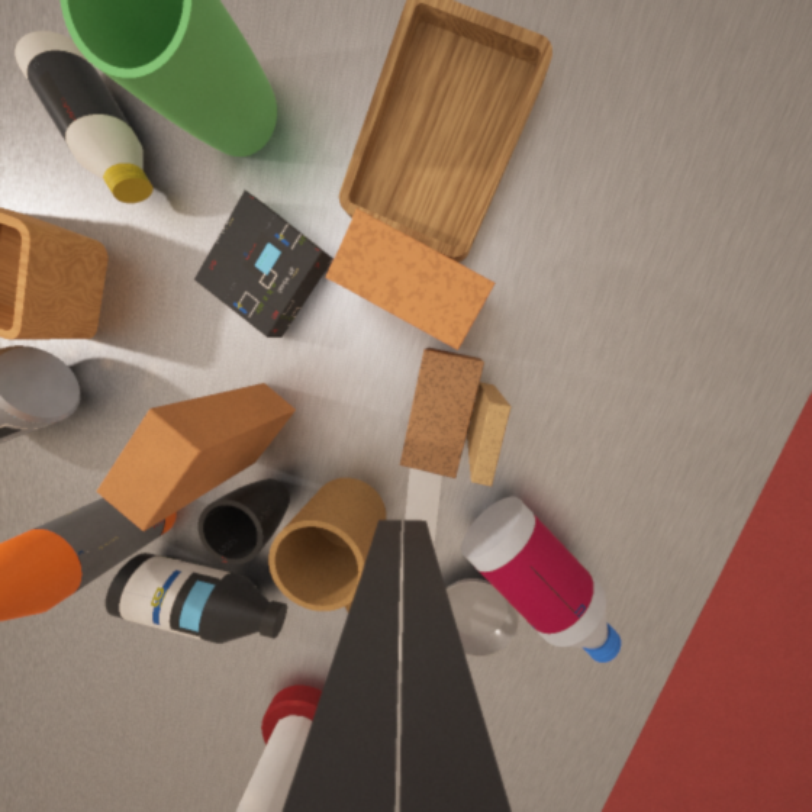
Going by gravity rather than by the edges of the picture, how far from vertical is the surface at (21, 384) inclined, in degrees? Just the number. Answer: 0
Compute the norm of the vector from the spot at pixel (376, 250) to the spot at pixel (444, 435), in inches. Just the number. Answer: 5.3
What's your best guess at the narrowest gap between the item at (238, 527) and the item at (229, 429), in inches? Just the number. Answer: 0.4
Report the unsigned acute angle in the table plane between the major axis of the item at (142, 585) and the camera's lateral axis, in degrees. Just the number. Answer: 9
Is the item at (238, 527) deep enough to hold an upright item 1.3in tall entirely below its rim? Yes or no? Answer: yes
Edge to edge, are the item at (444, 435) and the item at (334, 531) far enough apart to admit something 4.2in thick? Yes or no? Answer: no
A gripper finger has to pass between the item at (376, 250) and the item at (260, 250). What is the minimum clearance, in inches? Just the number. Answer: 1.3
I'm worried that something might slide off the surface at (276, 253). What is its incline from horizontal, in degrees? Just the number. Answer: 0
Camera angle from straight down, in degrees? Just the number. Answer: 13
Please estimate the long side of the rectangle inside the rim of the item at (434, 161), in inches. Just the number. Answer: 5.3
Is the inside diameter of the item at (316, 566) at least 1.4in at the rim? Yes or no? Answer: yes
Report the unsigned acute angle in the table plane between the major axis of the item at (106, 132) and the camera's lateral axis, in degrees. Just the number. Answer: 60
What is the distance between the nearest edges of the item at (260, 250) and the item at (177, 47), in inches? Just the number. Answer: 1.3
